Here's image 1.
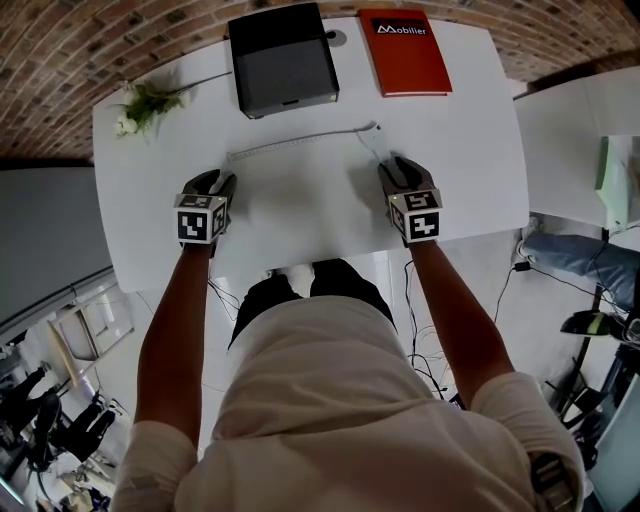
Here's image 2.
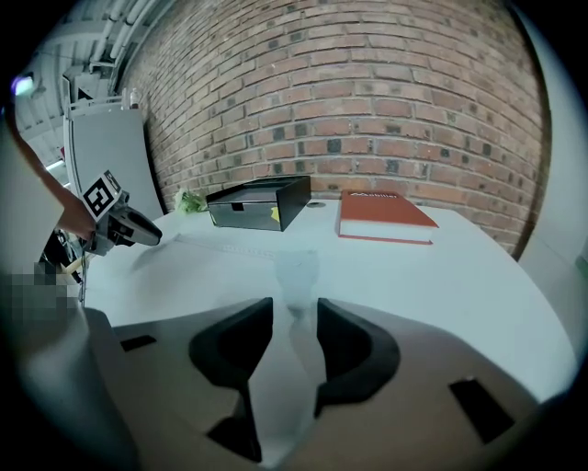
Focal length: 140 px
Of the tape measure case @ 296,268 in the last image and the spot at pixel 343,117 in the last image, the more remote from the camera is the spot at pixel 343,117 in the last image.
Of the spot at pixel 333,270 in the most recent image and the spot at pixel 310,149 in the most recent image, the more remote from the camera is the spot at pixel 310,149 in the most recent image.
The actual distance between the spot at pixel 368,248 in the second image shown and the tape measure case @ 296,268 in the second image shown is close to 115 mm.
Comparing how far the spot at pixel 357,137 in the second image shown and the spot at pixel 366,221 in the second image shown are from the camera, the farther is the spot at pixel 357,137 in the second image shown.
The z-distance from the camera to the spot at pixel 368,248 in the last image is 199 mm.
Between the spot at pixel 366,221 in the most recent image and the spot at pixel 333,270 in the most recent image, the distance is 102 mm.
